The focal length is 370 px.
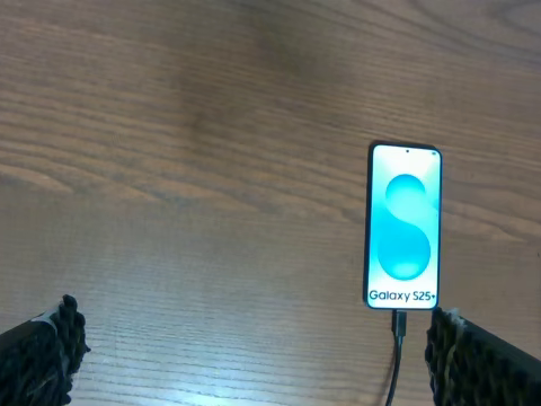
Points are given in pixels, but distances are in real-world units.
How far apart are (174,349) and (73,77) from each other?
0.25 meters

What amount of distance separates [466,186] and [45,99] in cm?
40.6

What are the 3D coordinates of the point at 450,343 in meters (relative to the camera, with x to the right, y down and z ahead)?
(0.044, 0.035, 0.091)

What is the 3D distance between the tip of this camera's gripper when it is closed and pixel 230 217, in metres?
0.24

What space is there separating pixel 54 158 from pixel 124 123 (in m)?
0.06

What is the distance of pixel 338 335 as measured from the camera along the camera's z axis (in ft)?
1.13

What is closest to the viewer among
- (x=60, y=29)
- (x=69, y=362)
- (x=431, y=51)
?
(x=69, y=362)

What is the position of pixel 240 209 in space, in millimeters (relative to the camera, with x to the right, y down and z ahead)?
(-27, 6, 331)

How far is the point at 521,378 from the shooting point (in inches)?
2.70

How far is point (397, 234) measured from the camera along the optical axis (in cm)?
35.5

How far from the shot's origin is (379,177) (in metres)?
0.35

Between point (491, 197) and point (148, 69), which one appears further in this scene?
point (491, 197)

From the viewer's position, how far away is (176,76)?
326 millimetres

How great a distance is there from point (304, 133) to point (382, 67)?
109 mm

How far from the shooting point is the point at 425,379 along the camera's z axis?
35.9 cm

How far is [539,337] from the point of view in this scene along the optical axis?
39.0 centimetres

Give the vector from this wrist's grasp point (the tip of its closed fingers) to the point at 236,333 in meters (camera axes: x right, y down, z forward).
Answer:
(-0.027, 0.082, 0.229)

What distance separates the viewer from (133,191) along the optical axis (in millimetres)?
313

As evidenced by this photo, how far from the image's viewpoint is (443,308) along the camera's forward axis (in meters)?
0.37

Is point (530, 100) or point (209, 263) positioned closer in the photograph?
point (209, 263)

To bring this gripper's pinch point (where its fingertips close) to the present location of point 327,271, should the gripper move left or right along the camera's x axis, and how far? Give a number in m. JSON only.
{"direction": "right", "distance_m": 0.057}

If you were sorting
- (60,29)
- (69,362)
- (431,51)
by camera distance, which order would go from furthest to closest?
(431,51)
(60,29)
(69,362)

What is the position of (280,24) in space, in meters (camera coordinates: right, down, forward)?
(0.009, -0.171, 0.350)

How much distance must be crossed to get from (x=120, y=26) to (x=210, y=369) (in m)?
0.31

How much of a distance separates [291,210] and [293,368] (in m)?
0.14

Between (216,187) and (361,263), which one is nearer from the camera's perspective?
(216,187)

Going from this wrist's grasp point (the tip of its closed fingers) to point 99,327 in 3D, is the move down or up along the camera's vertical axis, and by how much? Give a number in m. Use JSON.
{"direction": "down", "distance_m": 0.070}
